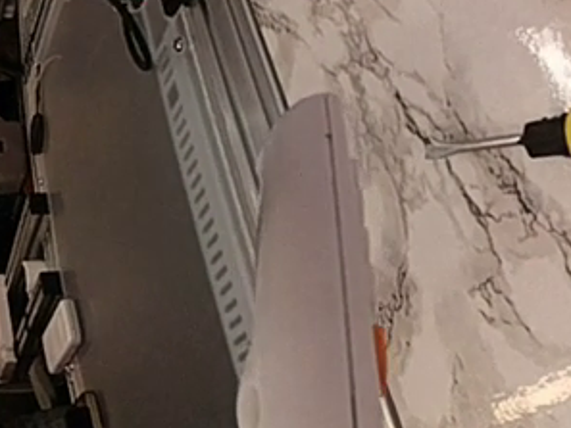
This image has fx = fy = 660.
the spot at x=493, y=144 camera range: 233 millimeters
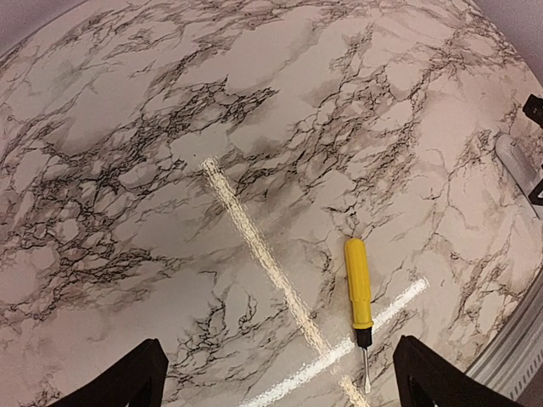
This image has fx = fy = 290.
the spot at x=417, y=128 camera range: 300 millimeters
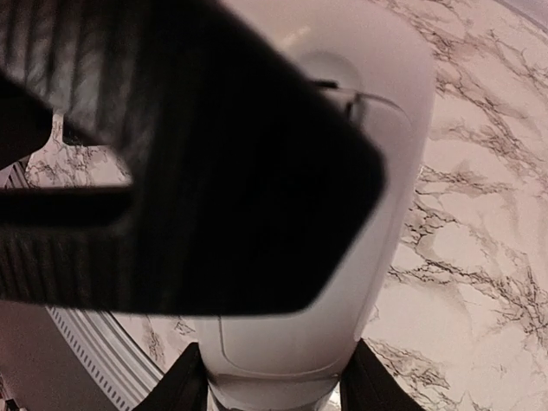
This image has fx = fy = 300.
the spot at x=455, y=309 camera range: 258 millimeters
